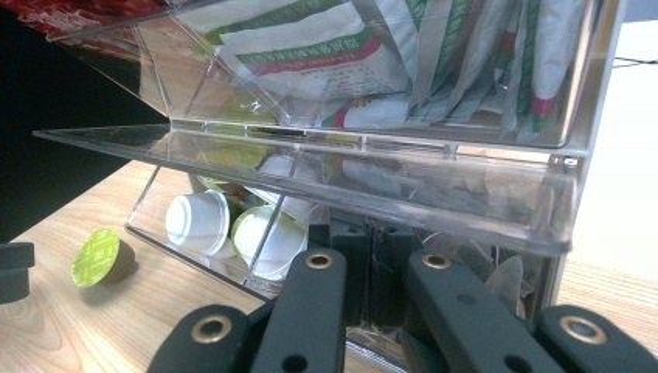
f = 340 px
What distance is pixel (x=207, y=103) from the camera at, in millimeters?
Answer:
around 217 millimeters
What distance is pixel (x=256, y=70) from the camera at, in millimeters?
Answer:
around 149 millimeters
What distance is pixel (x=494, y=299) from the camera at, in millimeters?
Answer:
around 59 millimeters
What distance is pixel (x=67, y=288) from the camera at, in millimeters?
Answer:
around 332 millimeters
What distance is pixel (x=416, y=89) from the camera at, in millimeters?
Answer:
around 133 millimeters
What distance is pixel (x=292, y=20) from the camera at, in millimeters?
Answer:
around 109 millimeters
